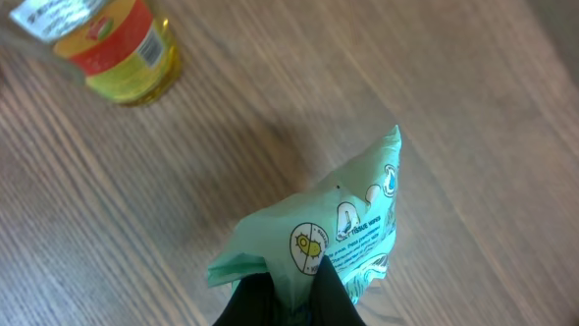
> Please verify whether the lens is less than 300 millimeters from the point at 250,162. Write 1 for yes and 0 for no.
1
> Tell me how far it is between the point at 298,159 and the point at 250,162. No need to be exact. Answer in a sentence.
The 3D distance between the point at 298,159 and the point at 250,162 comes to 37 millimeters.
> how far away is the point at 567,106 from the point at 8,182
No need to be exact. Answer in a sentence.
Measured point to point, the point at 8,182 and the point at 567,106 are 460 millimeters apart.
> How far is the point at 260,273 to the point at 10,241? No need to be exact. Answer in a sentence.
Going straight from the point at 260,273 to the point at 10,241 covers 226 millimeters.
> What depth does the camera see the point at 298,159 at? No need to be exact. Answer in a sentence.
The image puts the point at 298,159 at a depth of 248 millimeters.
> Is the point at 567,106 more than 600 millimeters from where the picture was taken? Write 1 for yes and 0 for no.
0
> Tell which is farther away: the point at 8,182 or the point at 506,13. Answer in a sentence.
Of the point at 8,182 and the point at 506,13, the camera is farther from the point at 506,13.
